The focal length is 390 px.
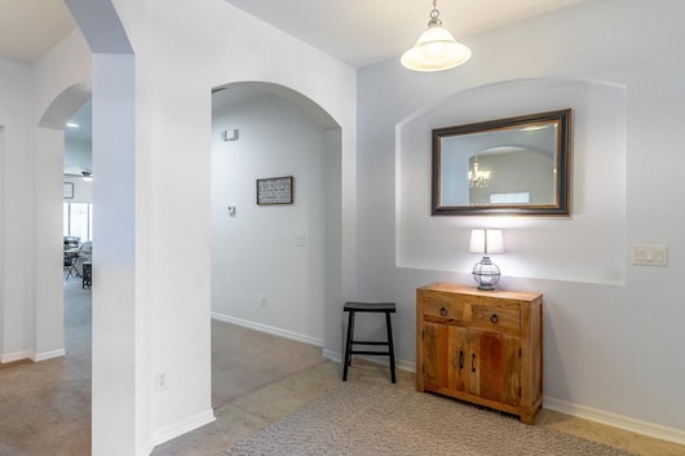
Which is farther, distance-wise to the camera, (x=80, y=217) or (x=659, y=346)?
(x=80, y=217)

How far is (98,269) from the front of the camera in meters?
1.97

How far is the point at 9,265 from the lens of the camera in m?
3.62

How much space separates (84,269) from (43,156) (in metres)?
4.14

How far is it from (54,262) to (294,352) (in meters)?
2.44

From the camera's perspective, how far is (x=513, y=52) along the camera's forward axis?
280cm

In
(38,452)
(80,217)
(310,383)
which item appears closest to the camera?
(38,452)

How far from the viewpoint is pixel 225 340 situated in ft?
13.7

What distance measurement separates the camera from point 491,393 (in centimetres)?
260

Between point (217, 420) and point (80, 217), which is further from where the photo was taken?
point (80, 217)

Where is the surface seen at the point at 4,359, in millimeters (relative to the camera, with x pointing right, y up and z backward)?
(-3117, -1214, -3579)

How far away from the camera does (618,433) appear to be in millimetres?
2398

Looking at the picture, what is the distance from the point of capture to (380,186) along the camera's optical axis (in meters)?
3.53

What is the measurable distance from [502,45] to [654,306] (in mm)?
2023

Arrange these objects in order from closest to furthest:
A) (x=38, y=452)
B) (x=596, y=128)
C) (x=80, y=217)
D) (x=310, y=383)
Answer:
(x=38, y=452) < (x=596, y=128) < (x=310, y=383) < (x=80, y=217)

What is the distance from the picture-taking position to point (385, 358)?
3542 millimetres

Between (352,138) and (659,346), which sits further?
(352,138)

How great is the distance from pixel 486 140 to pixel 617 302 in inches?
55.6

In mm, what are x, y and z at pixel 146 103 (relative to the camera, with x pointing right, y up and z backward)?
(-1073, 680, -2097)

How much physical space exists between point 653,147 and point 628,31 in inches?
29.6

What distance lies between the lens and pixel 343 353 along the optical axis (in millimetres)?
3601

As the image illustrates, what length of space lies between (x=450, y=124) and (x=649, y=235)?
156 centimetres

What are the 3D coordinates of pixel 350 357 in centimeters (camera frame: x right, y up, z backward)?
(7, -115, -345)
